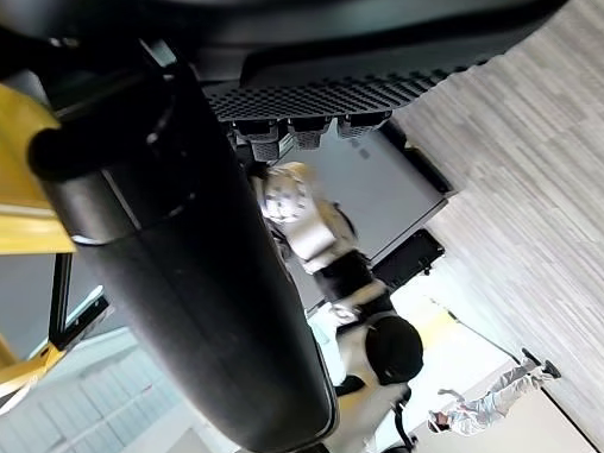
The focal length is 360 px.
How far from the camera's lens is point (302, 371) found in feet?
0.23

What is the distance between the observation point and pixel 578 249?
160.3 centimetres

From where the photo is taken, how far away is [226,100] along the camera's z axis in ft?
0.23

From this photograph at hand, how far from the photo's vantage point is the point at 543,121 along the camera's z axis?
1267mm

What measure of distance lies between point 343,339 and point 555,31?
103.9 centimetres

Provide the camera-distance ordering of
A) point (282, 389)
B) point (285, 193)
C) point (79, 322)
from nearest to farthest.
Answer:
point (282, 389)
point (285, 193)
point (79, 322)

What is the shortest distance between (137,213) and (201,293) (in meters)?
0.02

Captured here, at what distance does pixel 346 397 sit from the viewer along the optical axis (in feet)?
1.20

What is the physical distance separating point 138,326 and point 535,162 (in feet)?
5.53

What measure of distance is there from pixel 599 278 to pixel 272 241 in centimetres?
201.4

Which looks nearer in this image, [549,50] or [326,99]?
[326,99]

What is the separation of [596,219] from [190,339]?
1.71m

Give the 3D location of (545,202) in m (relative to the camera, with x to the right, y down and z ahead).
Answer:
(0.999, -0.095, 1.580)

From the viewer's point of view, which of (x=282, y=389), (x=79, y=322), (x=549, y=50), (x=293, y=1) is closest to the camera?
(x=293, y=1)

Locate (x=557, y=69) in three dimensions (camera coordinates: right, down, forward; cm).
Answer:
(69.7, -42.9, 107.3)

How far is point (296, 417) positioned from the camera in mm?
72

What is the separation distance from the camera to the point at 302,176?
38.6 cm

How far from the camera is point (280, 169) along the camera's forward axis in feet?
1.26

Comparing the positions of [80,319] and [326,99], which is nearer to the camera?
[326,99]

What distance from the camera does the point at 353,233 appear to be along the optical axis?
1.378ft

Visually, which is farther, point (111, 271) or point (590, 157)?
point (590, 157)

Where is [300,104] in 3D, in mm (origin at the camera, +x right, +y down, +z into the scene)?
(-1, -25, 75)
